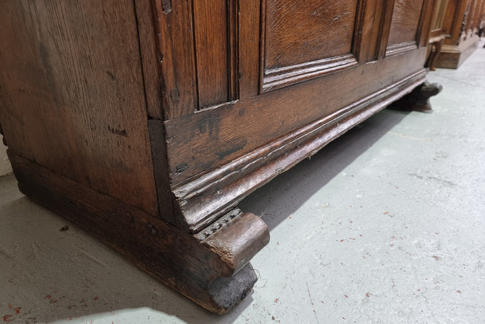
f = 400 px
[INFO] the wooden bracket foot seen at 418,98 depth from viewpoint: 253 cm.
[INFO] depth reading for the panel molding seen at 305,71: 119 cm.
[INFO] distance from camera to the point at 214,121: 92 cm.
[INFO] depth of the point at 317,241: 118 cm.
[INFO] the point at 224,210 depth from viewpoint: 95 cm.
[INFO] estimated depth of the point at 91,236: 120 cm.
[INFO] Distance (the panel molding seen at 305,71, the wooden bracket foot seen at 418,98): 164 cm.
